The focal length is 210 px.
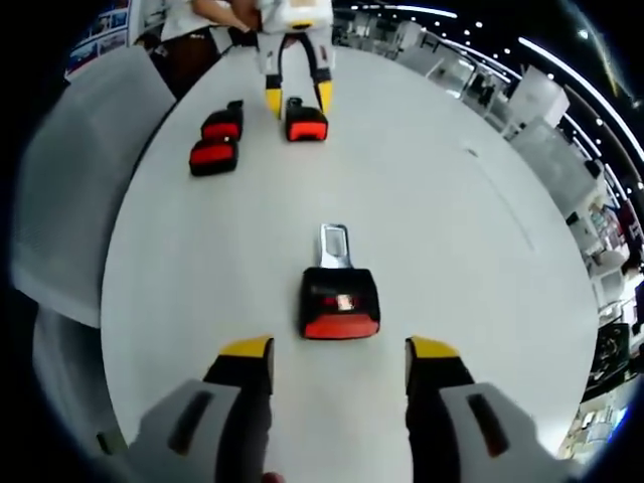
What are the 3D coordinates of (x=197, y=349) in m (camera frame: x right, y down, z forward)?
(-0.089, 0.070, 0.111)

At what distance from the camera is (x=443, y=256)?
19.1cm

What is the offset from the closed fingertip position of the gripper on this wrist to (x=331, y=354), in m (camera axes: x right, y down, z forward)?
(-0.003, 0.011, 0.004)

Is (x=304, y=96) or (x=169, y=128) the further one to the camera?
(x=304, y=96)

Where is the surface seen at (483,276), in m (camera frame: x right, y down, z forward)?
(0.171, 0.033, 0.190)

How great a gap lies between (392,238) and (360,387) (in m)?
0.129

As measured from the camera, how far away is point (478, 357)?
142mm

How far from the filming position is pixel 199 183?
0.180m

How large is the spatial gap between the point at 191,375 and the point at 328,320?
0.339 feet

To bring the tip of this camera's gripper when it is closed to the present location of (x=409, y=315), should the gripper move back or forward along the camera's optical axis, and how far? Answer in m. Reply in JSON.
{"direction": "forward", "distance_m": 0.028}

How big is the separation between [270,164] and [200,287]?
14.2 centimetres

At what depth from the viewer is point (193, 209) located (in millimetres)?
164

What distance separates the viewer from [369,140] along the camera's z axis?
27.2 cm

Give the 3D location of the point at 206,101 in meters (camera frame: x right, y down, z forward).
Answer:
(-0.232, -0.275, 0.282)

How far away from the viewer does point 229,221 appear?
16.5 cm

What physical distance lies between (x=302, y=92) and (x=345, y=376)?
45.2cm

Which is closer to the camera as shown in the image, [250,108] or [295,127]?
[295,127]

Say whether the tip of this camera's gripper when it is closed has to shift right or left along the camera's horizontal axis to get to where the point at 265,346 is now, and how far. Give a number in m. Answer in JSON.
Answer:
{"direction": "left", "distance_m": 0.035}

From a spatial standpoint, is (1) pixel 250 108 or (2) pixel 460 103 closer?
(1) pixel 250 108

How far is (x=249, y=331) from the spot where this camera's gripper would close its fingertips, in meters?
0.058

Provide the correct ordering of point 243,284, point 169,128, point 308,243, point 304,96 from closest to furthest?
point 243,284, point 308,243, point 169,128, point 304,96

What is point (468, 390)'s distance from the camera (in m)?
0.051

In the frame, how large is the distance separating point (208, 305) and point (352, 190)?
0.167 m

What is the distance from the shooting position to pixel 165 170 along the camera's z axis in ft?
0.596

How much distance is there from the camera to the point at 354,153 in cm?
24.6

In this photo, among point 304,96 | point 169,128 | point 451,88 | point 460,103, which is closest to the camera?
point 169,128

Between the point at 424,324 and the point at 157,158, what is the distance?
0.349 m
